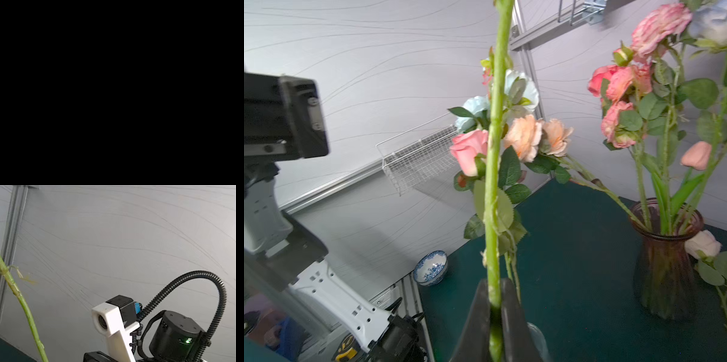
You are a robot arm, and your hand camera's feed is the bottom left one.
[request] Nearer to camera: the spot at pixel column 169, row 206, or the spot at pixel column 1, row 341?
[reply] spot at pixel column 169, row 206
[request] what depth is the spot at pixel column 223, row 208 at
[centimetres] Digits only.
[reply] 65.4
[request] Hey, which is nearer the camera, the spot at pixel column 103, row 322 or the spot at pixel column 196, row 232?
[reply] spot at pixel column 103, row 322
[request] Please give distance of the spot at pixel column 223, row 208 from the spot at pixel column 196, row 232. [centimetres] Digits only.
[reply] 9.3
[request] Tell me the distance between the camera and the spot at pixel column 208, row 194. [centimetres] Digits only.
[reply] 66.8
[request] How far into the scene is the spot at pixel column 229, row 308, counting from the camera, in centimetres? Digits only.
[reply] 66.3
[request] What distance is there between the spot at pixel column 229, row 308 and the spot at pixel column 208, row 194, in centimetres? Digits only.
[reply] 31.2
